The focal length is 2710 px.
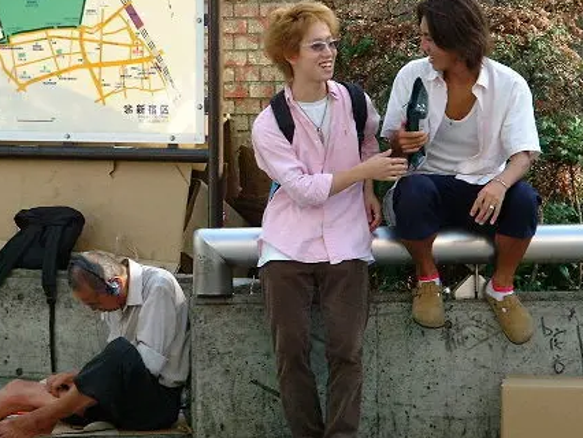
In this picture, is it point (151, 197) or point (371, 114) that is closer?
point (371, 114)

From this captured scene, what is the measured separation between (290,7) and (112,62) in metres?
5.20

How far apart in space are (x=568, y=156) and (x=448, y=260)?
267 inches

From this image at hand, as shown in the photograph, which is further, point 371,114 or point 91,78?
point 91,78

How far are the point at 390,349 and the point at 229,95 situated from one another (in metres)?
9.66

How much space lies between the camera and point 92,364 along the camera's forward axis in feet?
35.9

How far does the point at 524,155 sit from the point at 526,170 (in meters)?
0.06

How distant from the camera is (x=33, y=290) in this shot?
14646 mm

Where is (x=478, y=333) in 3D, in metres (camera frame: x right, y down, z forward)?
(0.75, 0.46, 10.83)

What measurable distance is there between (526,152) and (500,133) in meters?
0.15

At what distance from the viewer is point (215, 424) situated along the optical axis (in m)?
11.0

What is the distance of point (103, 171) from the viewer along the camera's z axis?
1571 centimetres

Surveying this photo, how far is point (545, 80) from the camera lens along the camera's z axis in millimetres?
17459

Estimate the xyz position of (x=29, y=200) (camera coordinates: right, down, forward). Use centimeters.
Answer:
(-153, -11, 1577)

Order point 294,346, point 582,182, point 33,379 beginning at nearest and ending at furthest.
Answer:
point 294,346 → point 33,379 → point 582,182

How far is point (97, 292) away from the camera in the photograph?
10933 mm

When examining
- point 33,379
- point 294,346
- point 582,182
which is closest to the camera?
point 294,346

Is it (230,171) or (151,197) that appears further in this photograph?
(230,171)

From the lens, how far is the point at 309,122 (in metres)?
10.5

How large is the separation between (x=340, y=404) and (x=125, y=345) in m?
1.05

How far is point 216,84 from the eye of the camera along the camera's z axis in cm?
1559

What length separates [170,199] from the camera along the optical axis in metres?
15.6

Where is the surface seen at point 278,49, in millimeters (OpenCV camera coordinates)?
(-51, -662, 10619)
